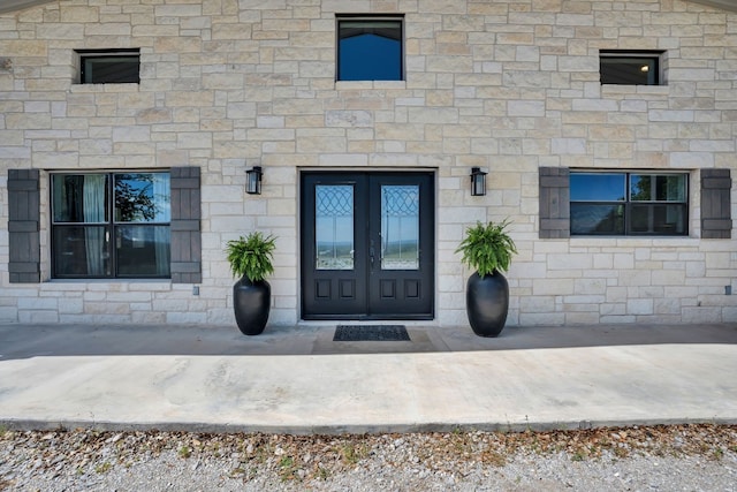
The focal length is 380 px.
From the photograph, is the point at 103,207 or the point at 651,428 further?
the point at 103,207

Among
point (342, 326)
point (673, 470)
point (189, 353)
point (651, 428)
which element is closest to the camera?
point (673, 470)

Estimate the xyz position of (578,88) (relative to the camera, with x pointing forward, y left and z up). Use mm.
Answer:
(5285, -2935, 2203)

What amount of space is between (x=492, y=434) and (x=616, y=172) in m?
4.62

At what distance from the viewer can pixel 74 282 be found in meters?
5.30

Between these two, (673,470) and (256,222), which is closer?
(673,470)

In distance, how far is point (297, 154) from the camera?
5.20 metres

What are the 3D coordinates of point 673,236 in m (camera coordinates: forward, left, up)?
(5.46, -4.40, 0.13)

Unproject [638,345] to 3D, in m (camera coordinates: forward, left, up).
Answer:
(4.39, -3.13, -1.15)

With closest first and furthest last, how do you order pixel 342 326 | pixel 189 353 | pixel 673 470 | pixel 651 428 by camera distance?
pixel 673 470 → pixel 651 428 → pixel 189 353 → pixel 342 326

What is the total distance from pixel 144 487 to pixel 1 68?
6.24 meters

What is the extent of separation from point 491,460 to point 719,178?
5.64m

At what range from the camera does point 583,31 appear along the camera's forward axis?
17.4ft

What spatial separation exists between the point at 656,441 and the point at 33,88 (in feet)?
25.9

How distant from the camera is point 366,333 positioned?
487 cm

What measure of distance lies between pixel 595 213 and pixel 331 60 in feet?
14.3

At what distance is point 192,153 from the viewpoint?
5.23 m

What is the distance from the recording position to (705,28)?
5.40m

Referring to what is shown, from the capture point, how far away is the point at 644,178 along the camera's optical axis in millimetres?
5504

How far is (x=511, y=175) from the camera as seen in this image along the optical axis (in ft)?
17.2

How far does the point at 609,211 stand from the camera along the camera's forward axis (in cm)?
548

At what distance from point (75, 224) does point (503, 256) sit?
5943 millimetres

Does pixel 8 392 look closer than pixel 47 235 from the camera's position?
Yes
